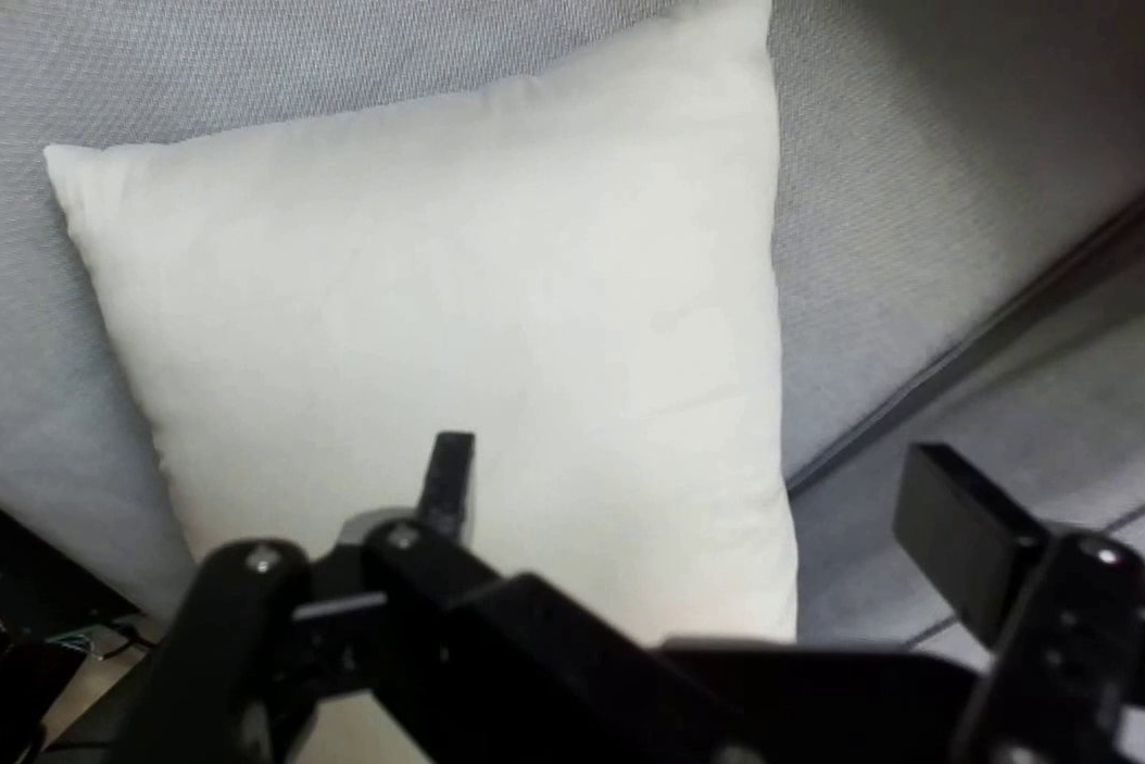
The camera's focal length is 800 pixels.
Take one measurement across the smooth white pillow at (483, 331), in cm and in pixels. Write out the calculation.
True size ≈ 24.3 cm
Edge pixels: (114, 347), (778, 319)
Size in pixels = √((778 - 114)² + (347 - 319)²) = 665 px
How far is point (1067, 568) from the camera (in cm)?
10.9
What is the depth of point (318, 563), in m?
0.118
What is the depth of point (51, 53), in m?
0.347
